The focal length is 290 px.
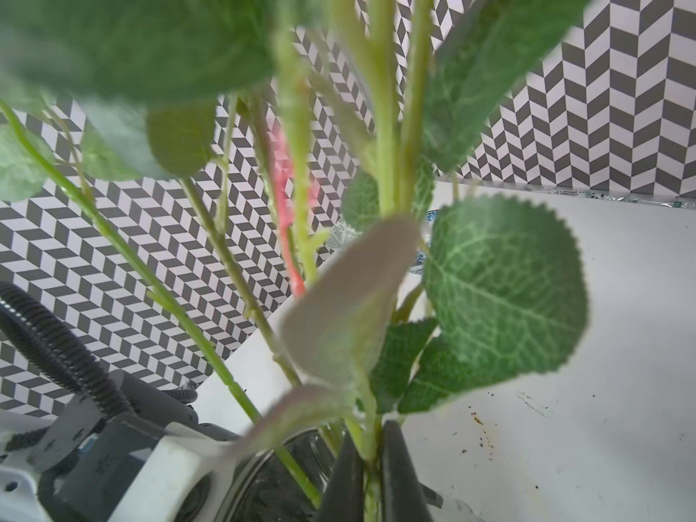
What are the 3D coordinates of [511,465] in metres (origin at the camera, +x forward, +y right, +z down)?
(0.261, 0.147, 0.172)

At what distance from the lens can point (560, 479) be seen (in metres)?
0.241

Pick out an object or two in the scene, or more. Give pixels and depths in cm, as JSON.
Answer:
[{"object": "green stem", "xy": [371, 451], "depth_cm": 7.6}]

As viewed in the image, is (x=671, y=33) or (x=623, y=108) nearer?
(x=671, y=33)

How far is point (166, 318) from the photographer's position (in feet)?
1.814

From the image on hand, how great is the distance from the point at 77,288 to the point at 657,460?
736mm

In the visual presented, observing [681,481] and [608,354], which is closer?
[681,481]

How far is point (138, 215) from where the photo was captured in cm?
48.4

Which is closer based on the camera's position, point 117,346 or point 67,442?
point 67,442

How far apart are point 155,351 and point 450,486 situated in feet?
1.829

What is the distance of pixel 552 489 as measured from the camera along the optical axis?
240 mm

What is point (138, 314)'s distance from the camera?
1.736 feet

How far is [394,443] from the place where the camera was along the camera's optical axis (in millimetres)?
77

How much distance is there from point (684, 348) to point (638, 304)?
0.052 m

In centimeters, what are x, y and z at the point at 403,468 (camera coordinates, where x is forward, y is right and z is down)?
(6.8, 1.3, 4.6)

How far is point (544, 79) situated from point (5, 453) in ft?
1.951

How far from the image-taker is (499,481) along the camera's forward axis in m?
0.258

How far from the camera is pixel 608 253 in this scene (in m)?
0.355
